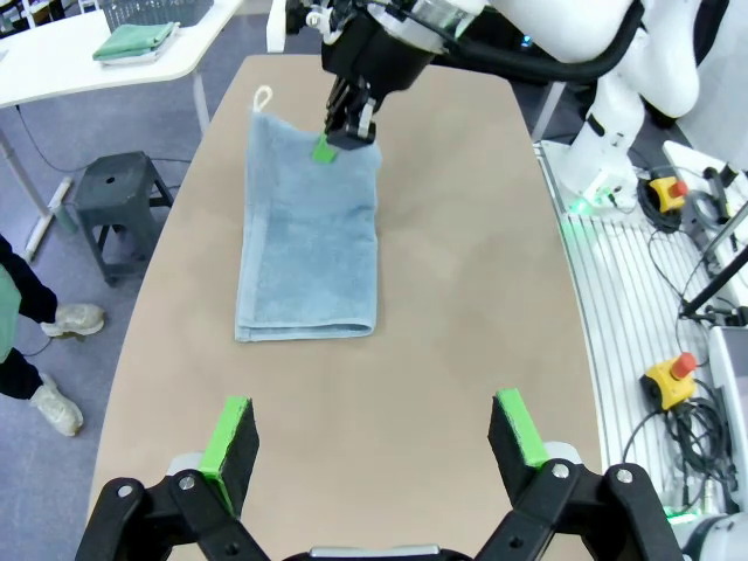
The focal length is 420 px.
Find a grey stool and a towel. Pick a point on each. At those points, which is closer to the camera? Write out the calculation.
Grey stool: at (112, 195), depth ≈ 119.5 cm
Towel: at (307, 277), depth ≈ 53.4 cm
Comparison: 53.4 < 119.5
Answer: towel
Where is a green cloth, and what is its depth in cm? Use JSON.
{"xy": [131, 40], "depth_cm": 79.5}
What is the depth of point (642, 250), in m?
0.820
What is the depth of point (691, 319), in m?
0.734
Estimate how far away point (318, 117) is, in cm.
71.8
